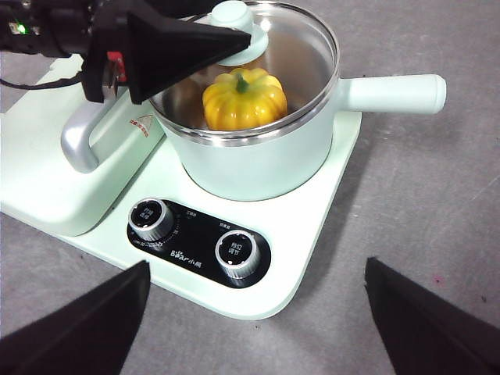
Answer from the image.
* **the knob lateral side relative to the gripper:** left
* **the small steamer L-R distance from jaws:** right 0.7 cm
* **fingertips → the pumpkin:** 22.2 cm
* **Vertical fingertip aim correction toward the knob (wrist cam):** up
